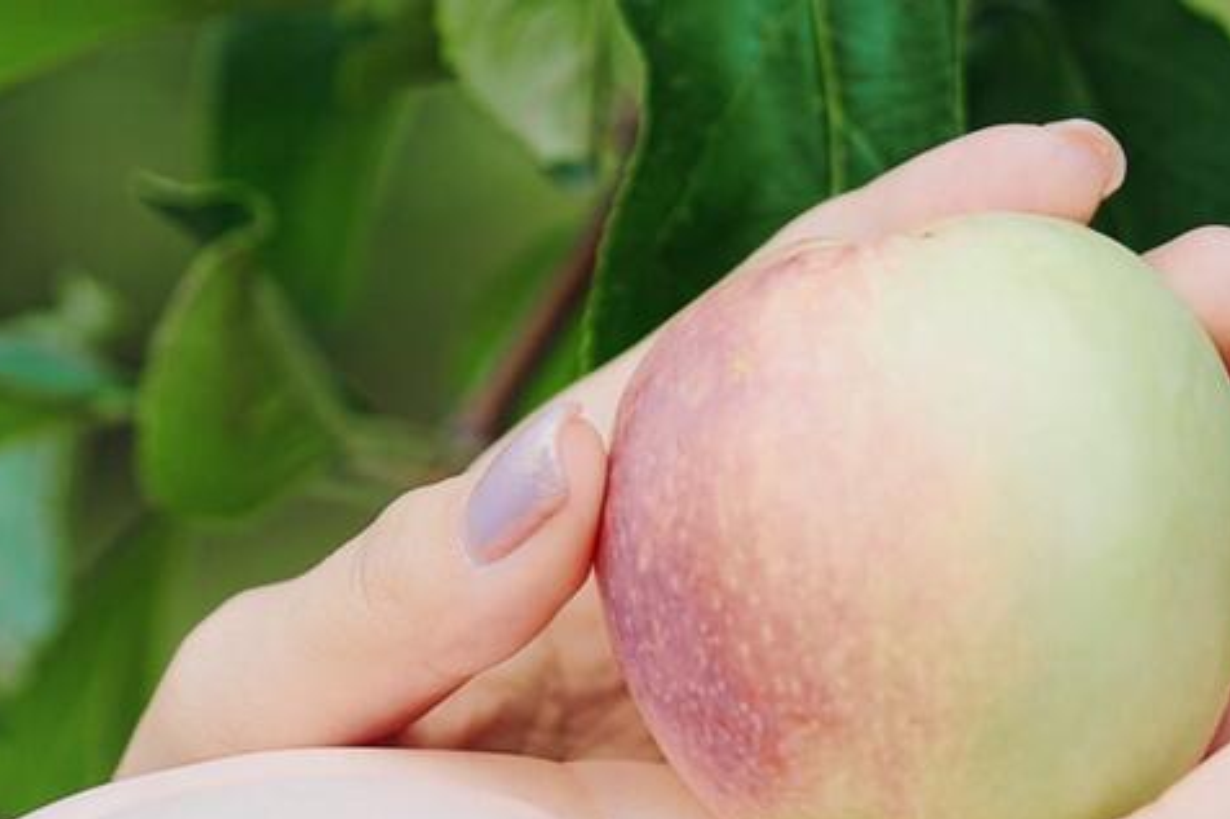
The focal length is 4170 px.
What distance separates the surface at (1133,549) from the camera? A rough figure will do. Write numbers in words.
Four hundred forty-two millimetres.

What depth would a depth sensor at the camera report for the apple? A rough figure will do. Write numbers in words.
Four hundred thirty-nine millimetres.

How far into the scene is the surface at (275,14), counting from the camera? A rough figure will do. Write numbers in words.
Five hundred ninety-three millimetres.

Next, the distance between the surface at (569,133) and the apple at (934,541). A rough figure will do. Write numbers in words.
One hundred three millimetres.

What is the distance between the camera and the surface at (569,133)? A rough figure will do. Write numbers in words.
Five hundred sixteen millimetres.

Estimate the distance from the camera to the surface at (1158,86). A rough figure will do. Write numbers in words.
Five hundred six millimetres.

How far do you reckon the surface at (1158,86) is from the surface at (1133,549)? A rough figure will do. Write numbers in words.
Eighty-six millimetres.

